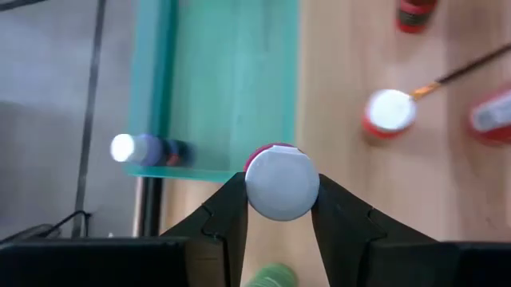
Prompt: If a text caption were centered exactly between the white cap at pixel (283, 176) and the small red bottle at pixel (413, 16), on which side of the caption would the small red bottle at pixel (413, 16) be: left or right?
Response: right

Prompt: If the image is split into two equal columns numbered 0 and 1 from the right, which holds the small red bottle at pixel (413, 16), column 1 or column 0?
Response: column 0

Prompt: If a depth map placed the small red bottle at pixel (413, 16) at the distance where the white cap at pixel (283, 176) really is, would the mapped distance for the small red bottle at pixel (413, 16) be too high or too low?
Response: too low

Prompt: Suppose a person claims the white cap at pixel (283, 176) is farther from the lens than the small red bottle at pixel (413, 16). Is that person right or wrong?
Response: wrong

